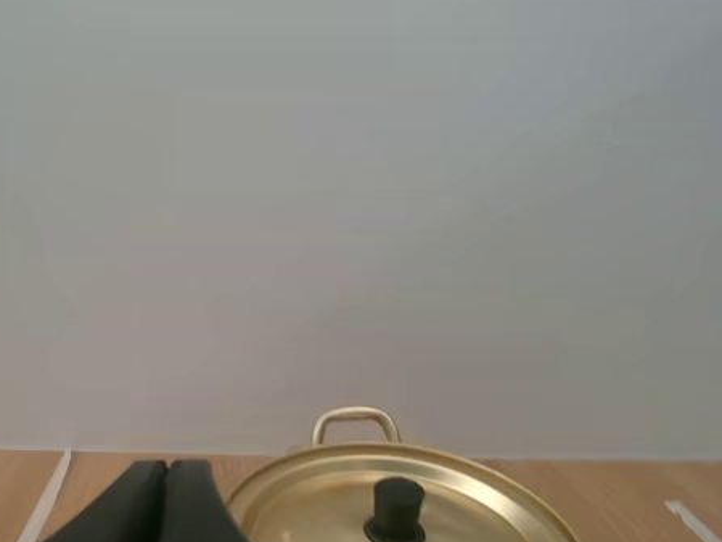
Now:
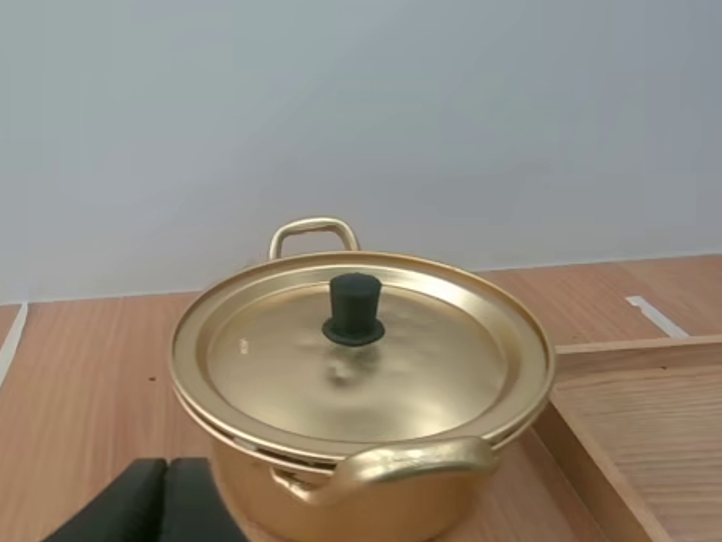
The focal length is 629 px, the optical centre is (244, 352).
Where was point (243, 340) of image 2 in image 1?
[285, 531]
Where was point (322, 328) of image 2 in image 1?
[363, 528]
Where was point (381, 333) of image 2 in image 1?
[422, 539]
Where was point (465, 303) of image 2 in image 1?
[508, 512]
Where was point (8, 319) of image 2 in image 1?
[50, 466]
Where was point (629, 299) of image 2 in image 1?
[668, 505]
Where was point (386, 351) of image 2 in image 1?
out of view
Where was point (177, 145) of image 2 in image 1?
[231, 321]
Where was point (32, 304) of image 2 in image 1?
[75, 453]
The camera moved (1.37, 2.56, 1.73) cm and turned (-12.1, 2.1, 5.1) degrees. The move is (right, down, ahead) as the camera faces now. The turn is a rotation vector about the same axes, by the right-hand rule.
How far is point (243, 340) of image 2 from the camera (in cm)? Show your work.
In image 1: (285, 531)
Lens distortion: small
Without the rotation = (285, 531) rotated by (12.1, -2.1, -5.1) degrees = (270, 390)
Shift in y = 390 - 340 = 50 px
Pixels from centre = 390 - 352 = 38 px
Depth = (focal length * move down - pixels from centre * move ahead) / shift = (629 * 2.56 - 38 * 1.73) / 50 = (1610.24 - 65.74) / 50 = 1544.5 / 50 = 30.9 cm
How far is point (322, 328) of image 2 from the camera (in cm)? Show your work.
In image 1: (363, 528)
Lens distortion: small
Without the rotation = (363, 528) rotated by (12.1, -2.1, -5.1) degrees = (344, 381)
Shift in y = 381 - 328 = 53 px
Pixels from centre = 381 - 352 = 29 px
Depth = (focal length * move down - pixels from centre * move ahead) / shift = (629 * 2.56 - 29 * 1.73) / 53 = (1610.24 - 50.17) / 53 = 1560.07 / 53 = 29.4 cm
